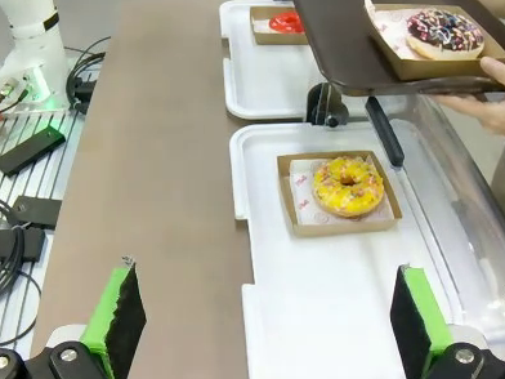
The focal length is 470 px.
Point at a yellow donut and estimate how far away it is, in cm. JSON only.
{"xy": [349, 190], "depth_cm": 59.6}
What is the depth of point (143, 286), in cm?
52.1
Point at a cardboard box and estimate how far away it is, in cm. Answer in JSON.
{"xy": [284, 161], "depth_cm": 64.4}
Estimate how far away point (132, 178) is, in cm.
65.8
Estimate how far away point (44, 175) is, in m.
0.866
